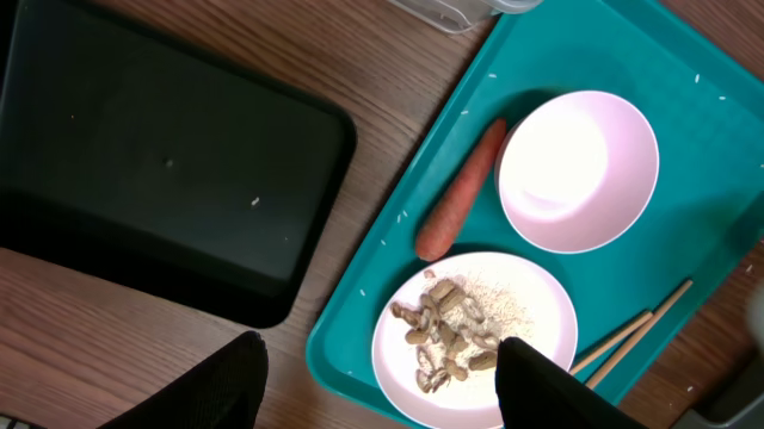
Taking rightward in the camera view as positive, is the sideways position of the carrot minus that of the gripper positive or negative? Positive
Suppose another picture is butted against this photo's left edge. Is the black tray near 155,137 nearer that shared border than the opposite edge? Yes
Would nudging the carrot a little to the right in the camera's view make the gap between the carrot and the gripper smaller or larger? Larger
